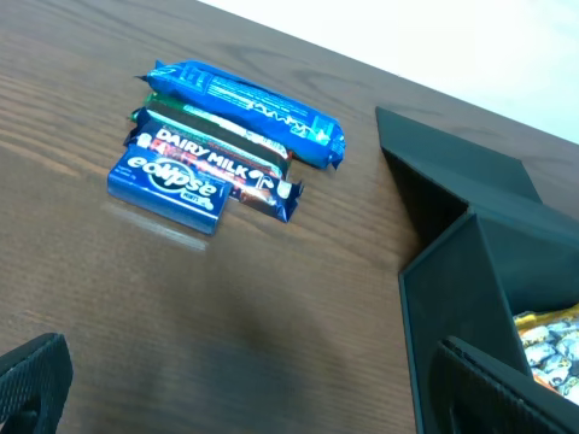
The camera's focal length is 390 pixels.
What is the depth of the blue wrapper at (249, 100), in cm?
33.9
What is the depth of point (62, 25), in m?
0.382
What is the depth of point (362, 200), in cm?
34.9
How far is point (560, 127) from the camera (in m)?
0.580
